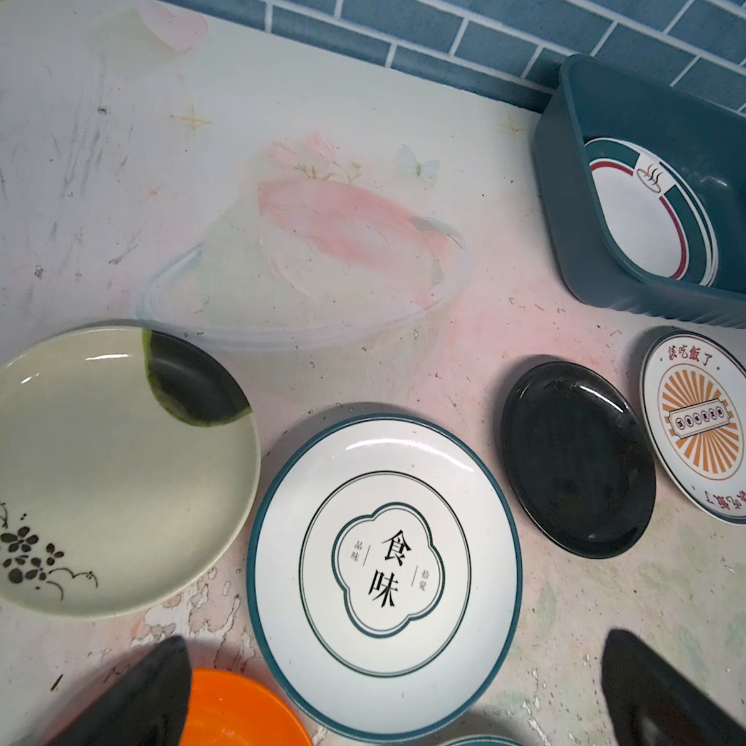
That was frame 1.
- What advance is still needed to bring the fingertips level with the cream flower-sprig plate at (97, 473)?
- 14.2 cm
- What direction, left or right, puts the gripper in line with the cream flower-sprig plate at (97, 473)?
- Left
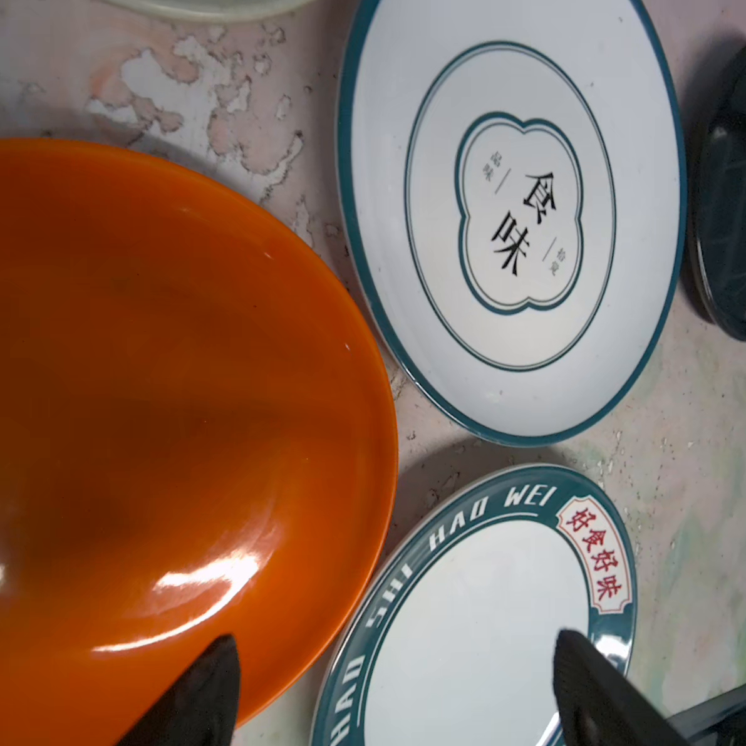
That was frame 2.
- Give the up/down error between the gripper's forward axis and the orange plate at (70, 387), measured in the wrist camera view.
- 4.4 cm up
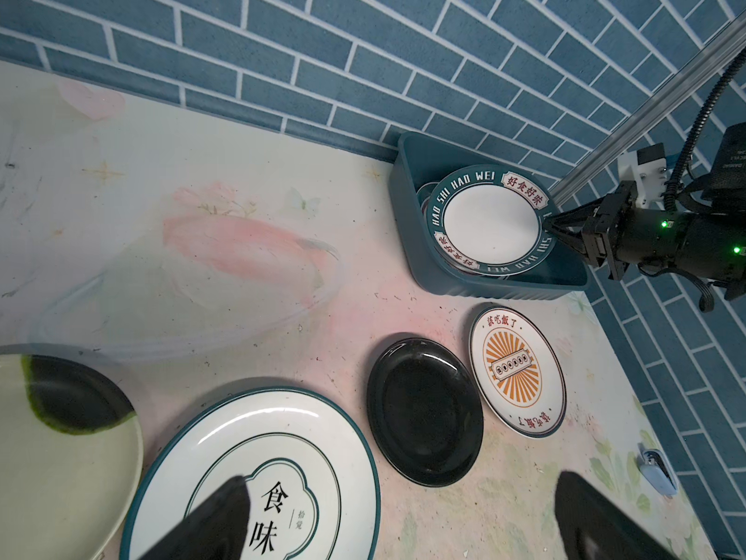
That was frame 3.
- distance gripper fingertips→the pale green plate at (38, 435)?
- 28.1 cm
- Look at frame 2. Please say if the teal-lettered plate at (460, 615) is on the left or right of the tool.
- Right
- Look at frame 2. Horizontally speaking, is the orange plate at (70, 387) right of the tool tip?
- No
